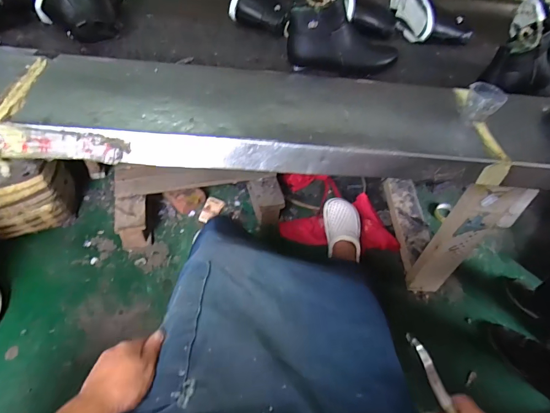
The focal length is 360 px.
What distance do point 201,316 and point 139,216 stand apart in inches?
30.94

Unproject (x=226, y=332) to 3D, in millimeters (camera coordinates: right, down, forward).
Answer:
(-69, 177, 517)

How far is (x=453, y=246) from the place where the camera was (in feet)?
3.39

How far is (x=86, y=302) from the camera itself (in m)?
1.14

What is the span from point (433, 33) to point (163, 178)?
0.96 m

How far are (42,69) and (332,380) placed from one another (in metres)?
0.74

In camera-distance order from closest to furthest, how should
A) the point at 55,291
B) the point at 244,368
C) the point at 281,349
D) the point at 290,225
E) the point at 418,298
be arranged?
the point at 244,368 < the point at 281,349 < the point at 55,291 < the point at 418,298 < the point at 290,225

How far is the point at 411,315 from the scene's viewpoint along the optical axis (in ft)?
3.93

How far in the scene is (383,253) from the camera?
1256 millimetres

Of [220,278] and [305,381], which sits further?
[220,278]

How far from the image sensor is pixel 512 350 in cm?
111.6

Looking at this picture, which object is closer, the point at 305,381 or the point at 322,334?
the point at 305,381

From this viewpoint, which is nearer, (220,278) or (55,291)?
(220,278)

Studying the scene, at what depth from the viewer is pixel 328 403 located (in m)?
0.47

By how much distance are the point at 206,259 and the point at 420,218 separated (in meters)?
0.98

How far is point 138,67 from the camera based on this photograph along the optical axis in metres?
0.71

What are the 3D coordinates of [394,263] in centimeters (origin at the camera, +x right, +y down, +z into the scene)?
(41.0, 19.7, 125.6)

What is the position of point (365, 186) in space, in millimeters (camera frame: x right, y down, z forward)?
(380, -86, 1525)

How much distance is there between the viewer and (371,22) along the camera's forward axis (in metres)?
0.92

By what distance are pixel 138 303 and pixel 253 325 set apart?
728 millimetres

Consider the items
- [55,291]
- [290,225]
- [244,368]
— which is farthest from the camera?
[290,225]

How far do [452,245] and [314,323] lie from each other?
0.63 m

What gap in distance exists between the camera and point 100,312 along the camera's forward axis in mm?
1120
